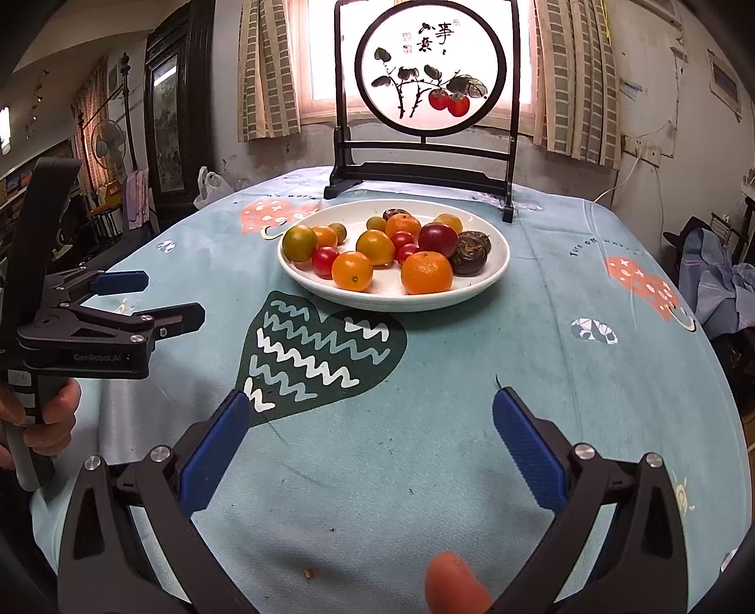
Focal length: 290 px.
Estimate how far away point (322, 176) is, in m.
0.695
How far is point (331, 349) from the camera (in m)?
0.225
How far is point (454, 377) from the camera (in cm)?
19.7
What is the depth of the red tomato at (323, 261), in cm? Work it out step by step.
True size ≈ 3.0 cm
Opposite edges: (319, 276), (328, 247)
Size in the image = sqrt((328 - 319)^2 + (276 - 247)^2) = 30 px
Depth = focal length * true size / size in the image = 290 * 3.0 / 30 = 29.0 cm
